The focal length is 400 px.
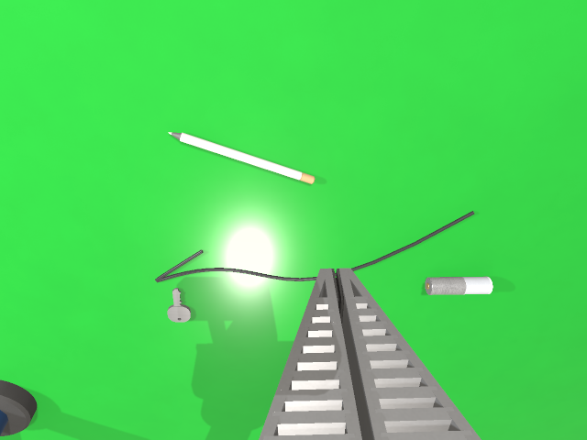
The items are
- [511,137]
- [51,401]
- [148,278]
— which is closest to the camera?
[511,137]

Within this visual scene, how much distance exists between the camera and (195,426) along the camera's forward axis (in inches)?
21.53

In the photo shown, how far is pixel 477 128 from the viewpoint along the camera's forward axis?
335mm

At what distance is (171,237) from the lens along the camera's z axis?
0.37 meters

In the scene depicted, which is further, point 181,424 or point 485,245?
point 181,424

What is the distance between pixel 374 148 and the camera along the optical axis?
33.8cm

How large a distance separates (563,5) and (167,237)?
1.194ft

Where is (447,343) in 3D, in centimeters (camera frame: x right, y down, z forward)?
(18.6, 14.9, 48.6)

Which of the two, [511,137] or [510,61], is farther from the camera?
[511,137]

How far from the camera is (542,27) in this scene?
0.966 feet

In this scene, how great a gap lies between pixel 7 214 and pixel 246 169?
0.21 m

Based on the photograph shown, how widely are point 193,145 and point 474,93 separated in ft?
0.74

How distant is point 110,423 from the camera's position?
529 mm

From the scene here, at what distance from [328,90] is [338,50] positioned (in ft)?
0.10

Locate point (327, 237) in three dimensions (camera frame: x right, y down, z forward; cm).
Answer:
(3.3, 1.7, 38.6)

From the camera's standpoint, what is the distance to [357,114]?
321mm

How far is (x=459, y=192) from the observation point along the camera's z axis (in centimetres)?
36.8
